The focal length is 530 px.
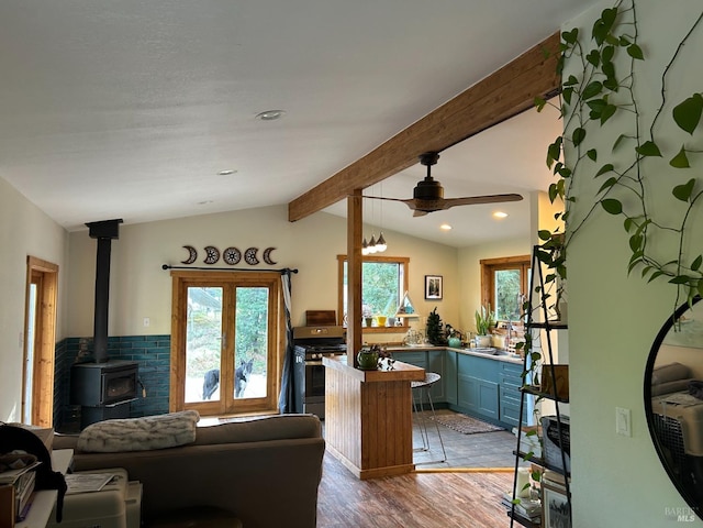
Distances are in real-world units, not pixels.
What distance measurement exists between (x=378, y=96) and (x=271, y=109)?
1.96 ft

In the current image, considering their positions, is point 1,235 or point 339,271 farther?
point 339,271

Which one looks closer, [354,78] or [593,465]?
[593,465]

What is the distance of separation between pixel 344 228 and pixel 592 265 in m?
5.61

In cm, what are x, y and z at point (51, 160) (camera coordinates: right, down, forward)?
(-178, -61, 311)

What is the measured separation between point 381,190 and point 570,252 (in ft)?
13.3

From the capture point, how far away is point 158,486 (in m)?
2.73

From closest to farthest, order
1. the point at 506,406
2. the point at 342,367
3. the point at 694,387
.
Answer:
the point at 694,387 < the point at 342,367 < the point at 506,406

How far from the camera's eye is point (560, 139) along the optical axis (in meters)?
2.24

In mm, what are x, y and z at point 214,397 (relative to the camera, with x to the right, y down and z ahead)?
(-1790, 1747, 6895)

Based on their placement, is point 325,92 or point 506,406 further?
point 506,406

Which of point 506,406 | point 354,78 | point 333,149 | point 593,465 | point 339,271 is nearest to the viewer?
point 593,465

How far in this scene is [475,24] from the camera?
2.14m

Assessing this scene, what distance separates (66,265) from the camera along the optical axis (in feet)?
20.4

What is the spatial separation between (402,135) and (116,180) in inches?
85.9

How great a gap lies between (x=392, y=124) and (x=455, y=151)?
930mm

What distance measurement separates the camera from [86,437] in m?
2.73

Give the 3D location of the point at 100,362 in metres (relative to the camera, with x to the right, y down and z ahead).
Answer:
(-2.84, 1.11, 5.96)

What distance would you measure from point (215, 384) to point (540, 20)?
5.96 meters

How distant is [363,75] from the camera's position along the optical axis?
255 cm

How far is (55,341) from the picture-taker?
17.8 ft

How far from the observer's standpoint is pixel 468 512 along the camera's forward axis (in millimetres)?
3811

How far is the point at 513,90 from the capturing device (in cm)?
263
